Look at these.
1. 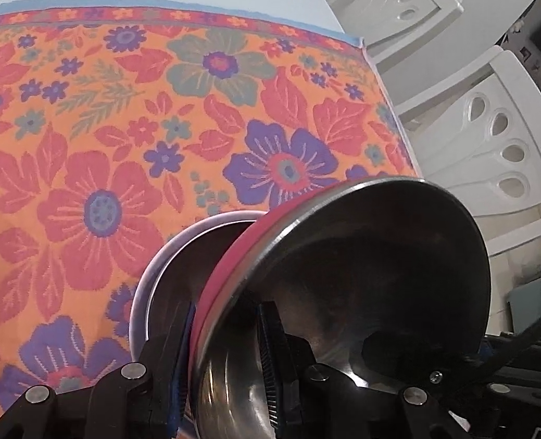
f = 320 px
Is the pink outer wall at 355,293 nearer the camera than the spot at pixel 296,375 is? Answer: no
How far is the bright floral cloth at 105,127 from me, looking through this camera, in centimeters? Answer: 24.1
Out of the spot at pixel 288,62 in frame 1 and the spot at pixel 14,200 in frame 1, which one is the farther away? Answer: spot at pixel 288,62 in frame 1
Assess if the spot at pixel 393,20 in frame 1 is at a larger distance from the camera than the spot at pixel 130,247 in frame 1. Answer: yes
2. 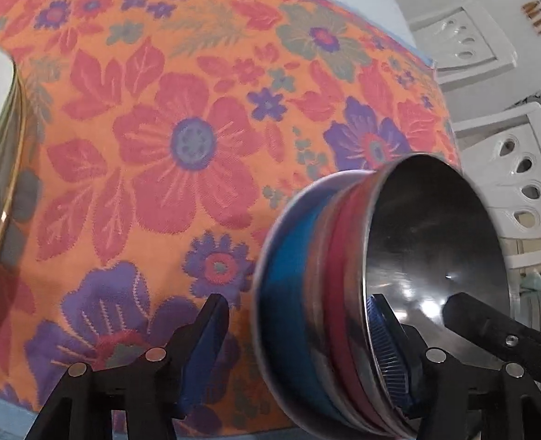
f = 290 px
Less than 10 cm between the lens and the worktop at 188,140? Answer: no
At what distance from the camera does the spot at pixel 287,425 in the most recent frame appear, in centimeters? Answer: 14.0
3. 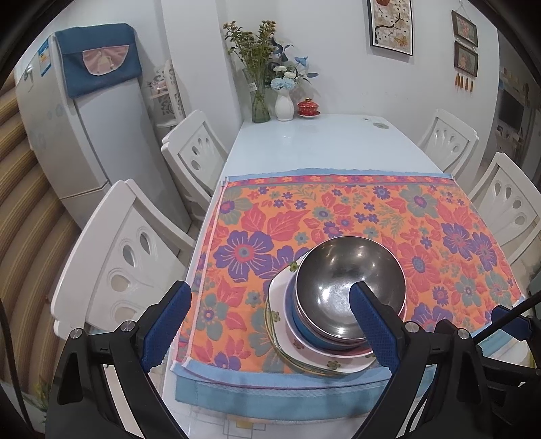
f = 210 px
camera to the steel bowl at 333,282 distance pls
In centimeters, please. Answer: 22.1
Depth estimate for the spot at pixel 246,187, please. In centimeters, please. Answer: 53.7
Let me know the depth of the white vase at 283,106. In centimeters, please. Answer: 86.7
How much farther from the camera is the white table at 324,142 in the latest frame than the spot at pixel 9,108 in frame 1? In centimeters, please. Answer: 49.7
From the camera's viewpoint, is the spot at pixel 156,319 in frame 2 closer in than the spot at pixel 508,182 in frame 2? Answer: yes
